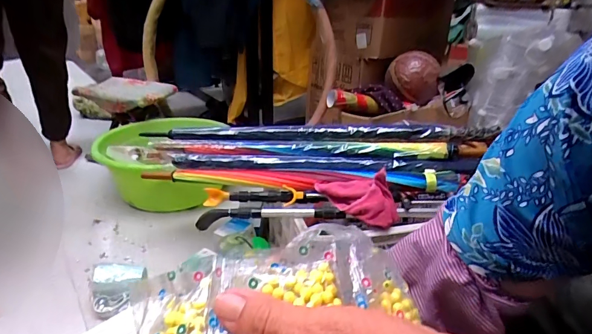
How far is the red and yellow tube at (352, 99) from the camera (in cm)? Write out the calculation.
Opposite edges: (326, 97), (378, 105)
Actual size ≈ 20.1 cm
Apparent size = sqrt((378 - 326)^2 + (105 - 97)^2) = 53 px
Focal length ≈ 390 px
Depth = focal length * actual size / apparent size = 390 * 20.1 / 53 = 147.9 cm
